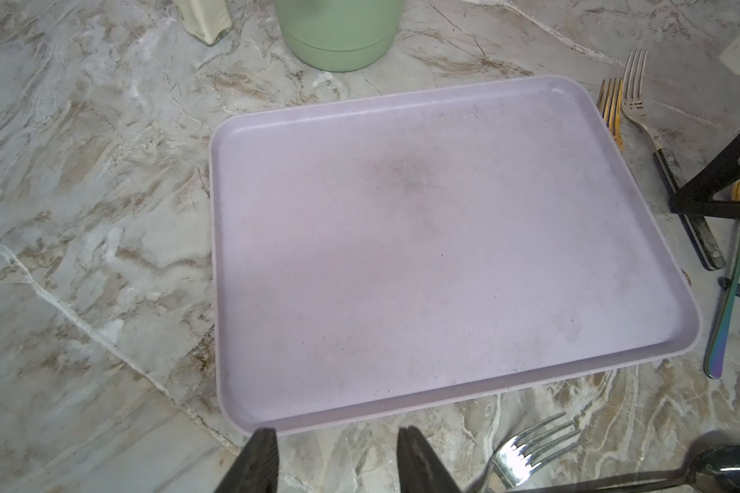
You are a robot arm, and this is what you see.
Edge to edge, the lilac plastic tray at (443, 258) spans 27.2 cm.
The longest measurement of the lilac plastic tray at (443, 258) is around 39.1 cm.
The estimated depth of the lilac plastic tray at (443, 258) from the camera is 25.8 cm.
